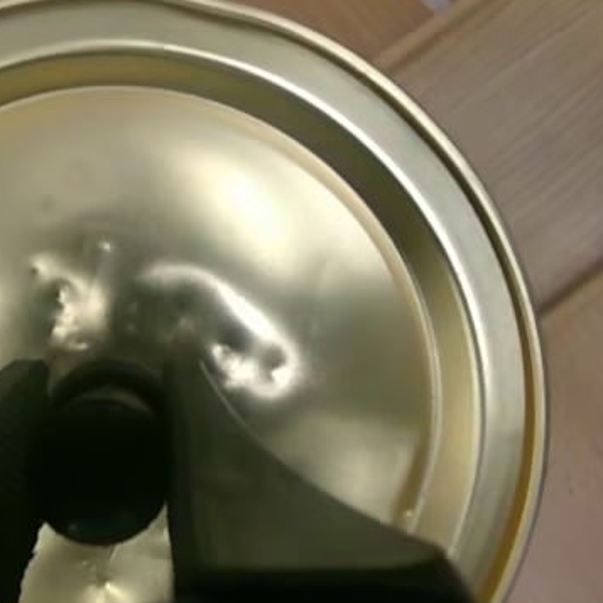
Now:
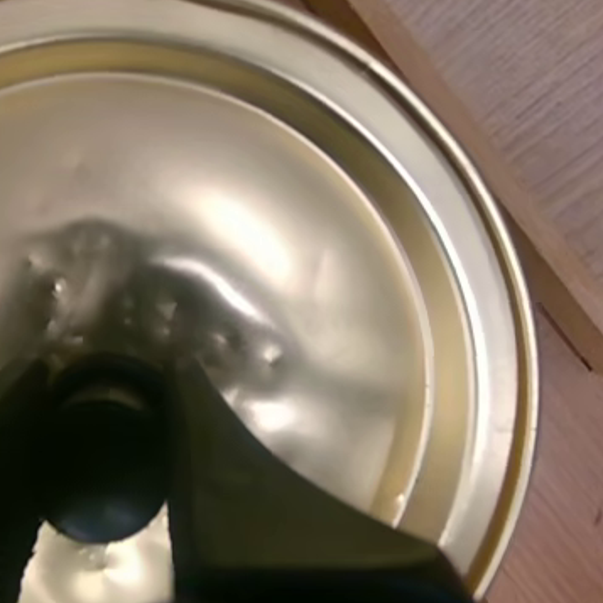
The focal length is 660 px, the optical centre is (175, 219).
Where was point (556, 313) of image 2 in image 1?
hidden
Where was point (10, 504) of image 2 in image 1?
on the gripper
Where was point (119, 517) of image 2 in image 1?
moved
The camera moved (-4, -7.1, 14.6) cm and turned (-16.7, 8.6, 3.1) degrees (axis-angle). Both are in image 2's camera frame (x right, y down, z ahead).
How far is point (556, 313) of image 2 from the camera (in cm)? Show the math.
Same point in image 1: hidden, so can't triangulate
Depth ≈ 20.1 cm
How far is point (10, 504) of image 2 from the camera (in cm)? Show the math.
Same point in image 1: it moves with the camera, so can't triangulate
Depth ≈ 10.0 cm
